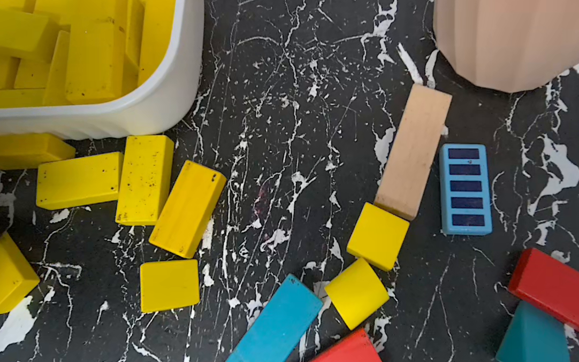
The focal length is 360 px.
* **the surface at (49, 283) range from camera (m):** 0.274
* **the surface at (547, 27) range from camera (m):** 0.176
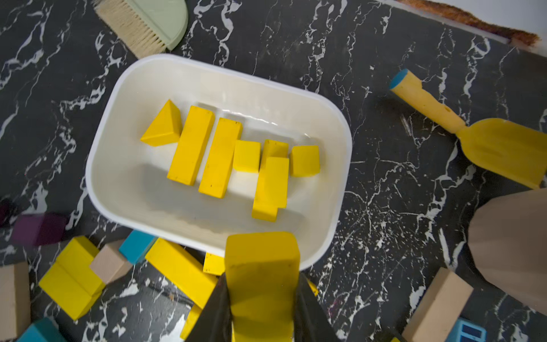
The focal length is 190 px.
* **the surface at (290, 315) range from camera (m):** 0.081
* **the surface at (248, 180) range from camera (m):** 0.243
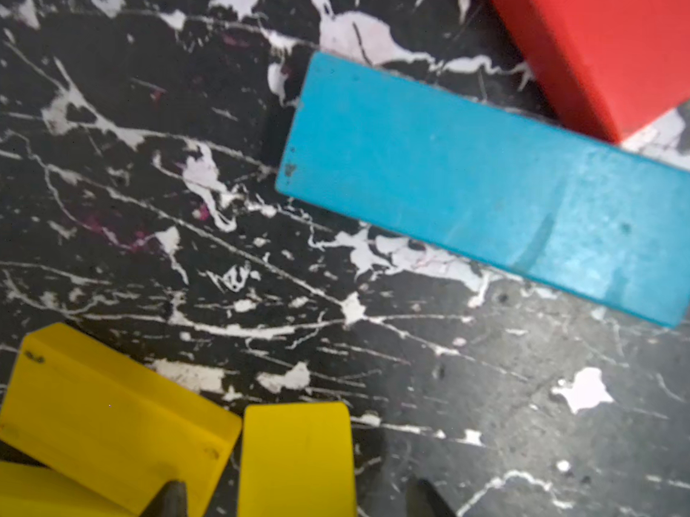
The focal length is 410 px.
* **the surface at (38, 330) range from camera (m):** 0.096
* **the surface at (418, 210) range from camera (m):** 0.087
